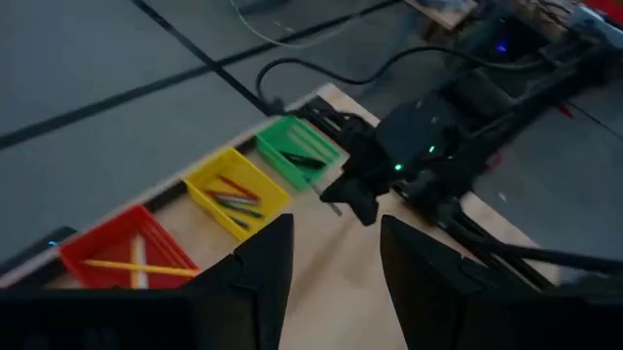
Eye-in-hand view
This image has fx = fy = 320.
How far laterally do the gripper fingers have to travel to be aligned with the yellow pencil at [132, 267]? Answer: Roughly 0.26 m to the left for the yellow pencil at [132, 267].
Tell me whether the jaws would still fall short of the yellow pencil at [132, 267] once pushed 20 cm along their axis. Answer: Yes
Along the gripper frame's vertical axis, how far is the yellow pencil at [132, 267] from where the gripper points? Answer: The up/down move of the end effector in its own frame that lines it up with the yellow pencil at [132, 267] is 0.20 m down.
